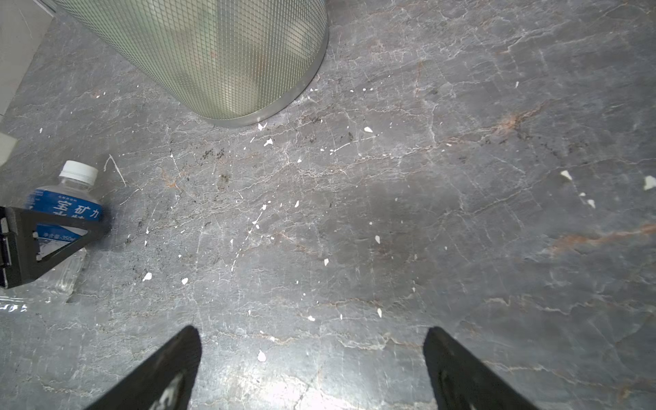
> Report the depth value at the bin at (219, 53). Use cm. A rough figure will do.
19 centimetres
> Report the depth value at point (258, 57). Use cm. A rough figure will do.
21 centimetres
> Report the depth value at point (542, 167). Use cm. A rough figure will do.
19 centimetres
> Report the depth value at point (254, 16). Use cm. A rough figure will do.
18 centimetres
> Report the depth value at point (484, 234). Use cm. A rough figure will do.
18 centimetres
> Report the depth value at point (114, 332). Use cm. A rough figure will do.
25 centimetres
